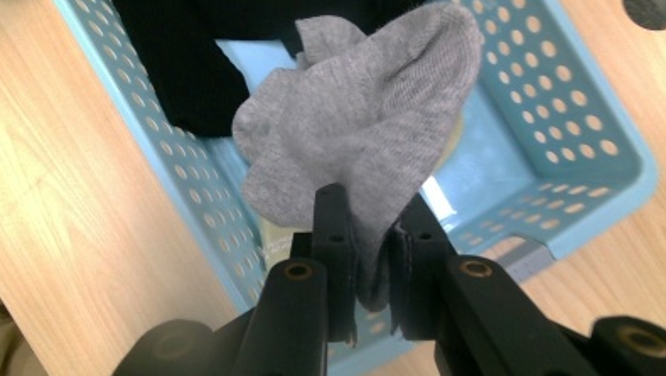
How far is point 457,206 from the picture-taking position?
0.26 m

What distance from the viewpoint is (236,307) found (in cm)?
17.7

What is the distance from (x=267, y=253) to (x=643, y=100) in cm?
27.8

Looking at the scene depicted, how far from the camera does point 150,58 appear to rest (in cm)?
22.7

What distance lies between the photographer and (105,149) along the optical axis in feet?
0.86

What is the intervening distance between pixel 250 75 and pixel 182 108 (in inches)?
2.37

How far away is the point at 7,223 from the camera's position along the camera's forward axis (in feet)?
0.87

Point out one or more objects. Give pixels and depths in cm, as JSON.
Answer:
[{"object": "grey sock", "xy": [363, 147], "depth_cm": 10.3}, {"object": "light blue perforated basket", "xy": [565, 122], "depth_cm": 20.8}, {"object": "black garment", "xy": [177, 64], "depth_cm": 23.4}]

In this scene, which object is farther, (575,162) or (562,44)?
(575,162)

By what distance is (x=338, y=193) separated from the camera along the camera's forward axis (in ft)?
0.34

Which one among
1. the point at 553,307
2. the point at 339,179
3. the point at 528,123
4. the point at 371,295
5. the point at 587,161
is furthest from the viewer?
the point at 553,307

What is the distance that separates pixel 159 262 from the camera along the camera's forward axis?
263mm

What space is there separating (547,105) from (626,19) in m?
0.11

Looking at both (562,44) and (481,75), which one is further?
(481,75)

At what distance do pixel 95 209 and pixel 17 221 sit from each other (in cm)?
5.8

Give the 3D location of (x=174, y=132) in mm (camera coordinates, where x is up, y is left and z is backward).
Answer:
(33, 93, -215)

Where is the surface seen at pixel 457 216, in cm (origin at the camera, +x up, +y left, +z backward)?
(-2.0, -8.8, -25.8)

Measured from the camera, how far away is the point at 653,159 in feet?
0.58
